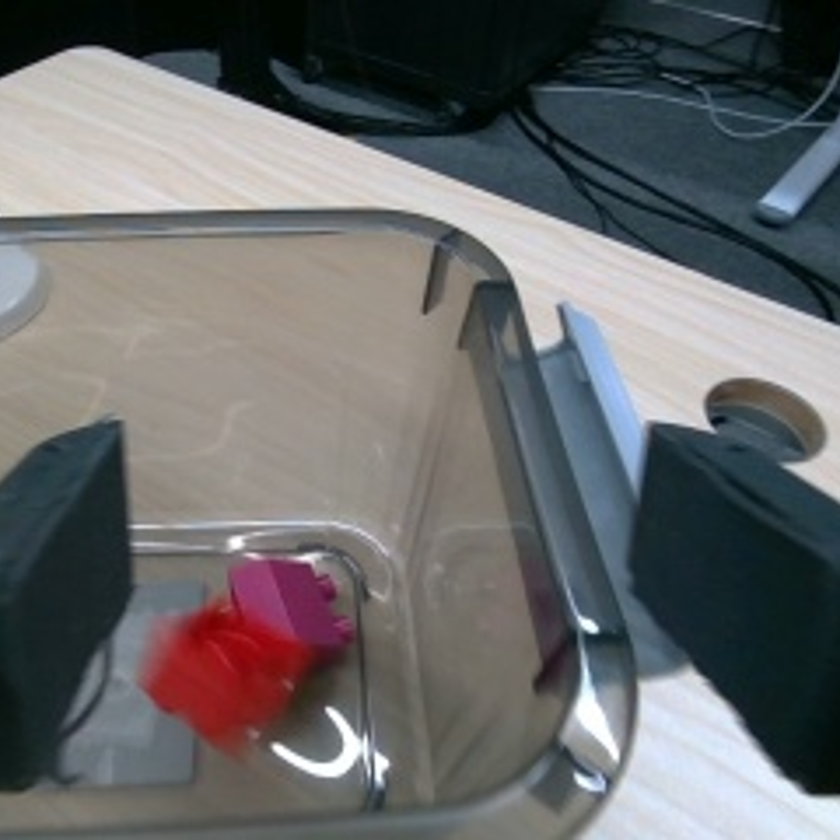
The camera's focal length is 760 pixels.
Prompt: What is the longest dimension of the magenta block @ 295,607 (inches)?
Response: 1.7 in.

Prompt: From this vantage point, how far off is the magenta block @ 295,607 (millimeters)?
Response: 236 mm.

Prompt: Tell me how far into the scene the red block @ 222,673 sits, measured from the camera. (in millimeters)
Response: 224 mm.

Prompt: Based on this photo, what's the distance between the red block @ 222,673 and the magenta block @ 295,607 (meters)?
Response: 0.030 m.

